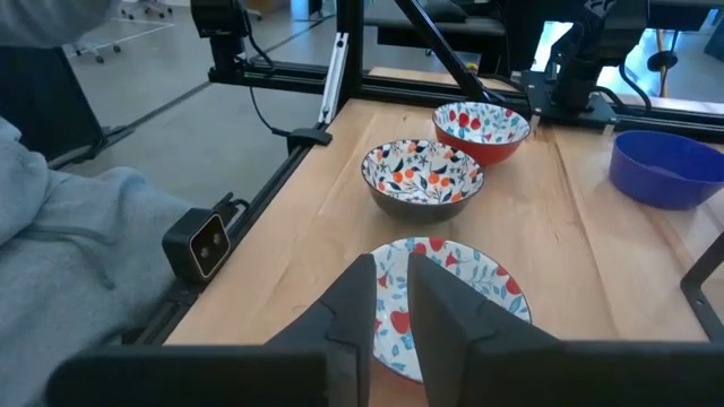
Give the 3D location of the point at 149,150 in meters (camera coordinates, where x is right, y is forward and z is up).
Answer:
(-1.239, 2.150, 0.325)

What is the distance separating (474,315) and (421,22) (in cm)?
59.3

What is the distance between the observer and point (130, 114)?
8.392ft

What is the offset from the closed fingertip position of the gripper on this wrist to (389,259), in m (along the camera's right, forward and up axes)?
(0.012, 0.169, -0.022)

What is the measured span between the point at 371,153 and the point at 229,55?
1.443 ft

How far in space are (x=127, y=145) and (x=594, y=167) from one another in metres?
2.451

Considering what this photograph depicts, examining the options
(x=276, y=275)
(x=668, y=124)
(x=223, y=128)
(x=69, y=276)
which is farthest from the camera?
(x=223, y=128)

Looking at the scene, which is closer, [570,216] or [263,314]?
[263,314]

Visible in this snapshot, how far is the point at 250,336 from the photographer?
278 mm

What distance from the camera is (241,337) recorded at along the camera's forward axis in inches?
10.90

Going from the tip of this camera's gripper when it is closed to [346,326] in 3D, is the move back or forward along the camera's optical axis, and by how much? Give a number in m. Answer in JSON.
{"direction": "back", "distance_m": 0.046}

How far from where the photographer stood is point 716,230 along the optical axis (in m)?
0.385

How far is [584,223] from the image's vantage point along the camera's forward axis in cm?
39.0

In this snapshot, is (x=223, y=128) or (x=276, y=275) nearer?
(x=276, y=275)

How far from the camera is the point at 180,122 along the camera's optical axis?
96.86 inches

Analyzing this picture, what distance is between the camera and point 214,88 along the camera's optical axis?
2966 millimetres

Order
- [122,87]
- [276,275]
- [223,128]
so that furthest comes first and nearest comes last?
[122,87]
[223,128]
[276,275]

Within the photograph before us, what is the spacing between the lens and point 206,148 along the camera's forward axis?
2177 millimetres

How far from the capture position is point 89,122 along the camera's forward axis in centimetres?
207.3

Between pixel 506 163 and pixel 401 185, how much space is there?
16.7cm

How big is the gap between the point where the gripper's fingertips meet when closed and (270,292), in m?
0.226

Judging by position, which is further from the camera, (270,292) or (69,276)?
(69,276)

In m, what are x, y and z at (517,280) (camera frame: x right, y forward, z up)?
(0.141, 0.326, -0.067)

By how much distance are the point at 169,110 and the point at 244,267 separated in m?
2.706

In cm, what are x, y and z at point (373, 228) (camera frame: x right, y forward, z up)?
(1.4, 37.7, -2.4)

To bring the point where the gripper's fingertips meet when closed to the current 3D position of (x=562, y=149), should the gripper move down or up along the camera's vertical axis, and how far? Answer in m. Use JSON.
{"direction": "up", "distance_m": 0.098}

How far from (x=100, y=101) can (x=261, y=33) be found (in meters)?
1.968
